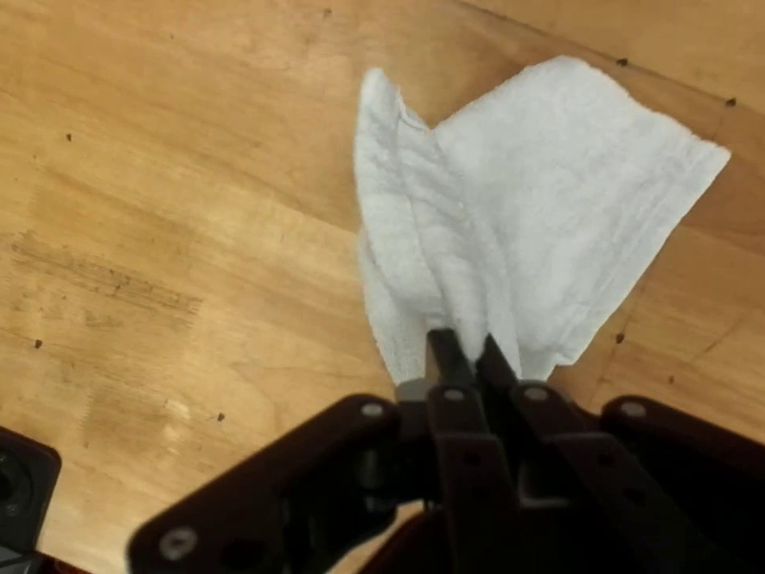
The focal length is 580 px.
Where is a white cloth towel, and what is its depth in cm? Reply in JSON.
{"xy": [525, 200], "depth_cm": 36.7}
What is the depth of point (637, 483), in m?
0.092
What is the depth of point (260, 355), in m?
0.396
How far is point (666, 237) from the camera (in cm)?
36.1
